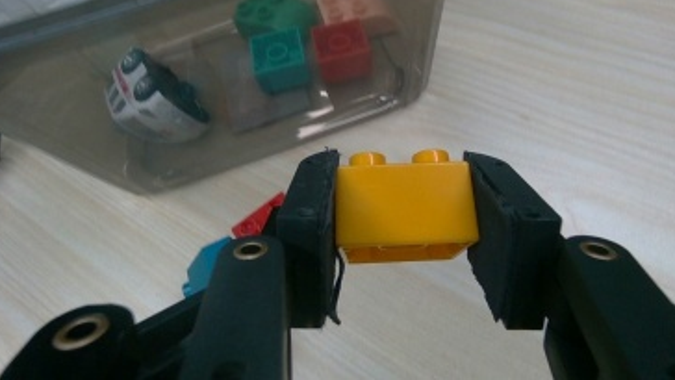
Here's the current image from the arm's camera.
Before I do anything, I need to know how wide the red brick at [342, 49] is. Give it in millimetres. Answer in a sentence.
It's about 25 mm across.
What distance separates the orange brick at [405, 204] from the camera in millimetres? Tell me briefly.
Around 93 mm.
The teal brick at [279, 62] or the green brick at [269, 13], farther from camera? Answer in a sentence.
I think the teal brick.
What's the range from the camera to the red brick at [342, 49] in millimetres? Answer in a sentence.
It's roughly 178 mm from the lens.
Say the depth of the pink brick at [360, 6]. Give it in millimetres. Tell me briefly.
Roughly 161 mm.
